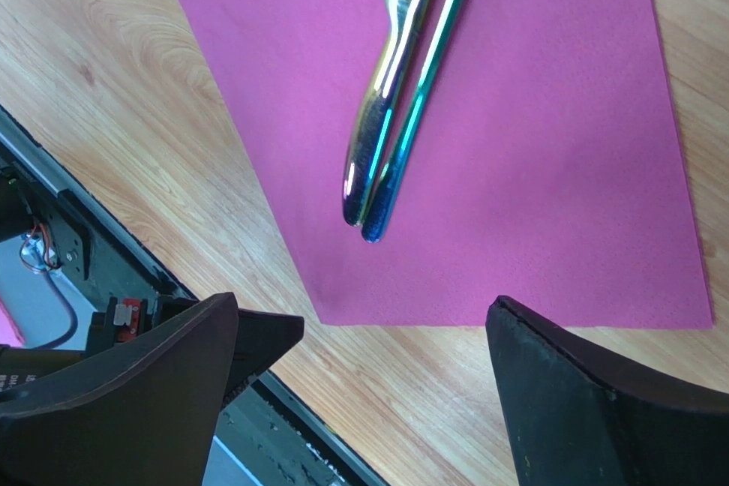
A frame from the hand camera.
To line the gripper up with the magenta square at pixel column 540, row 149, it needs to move 6.6 cm to the right.
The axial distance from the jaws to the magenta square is 5.9 cm.
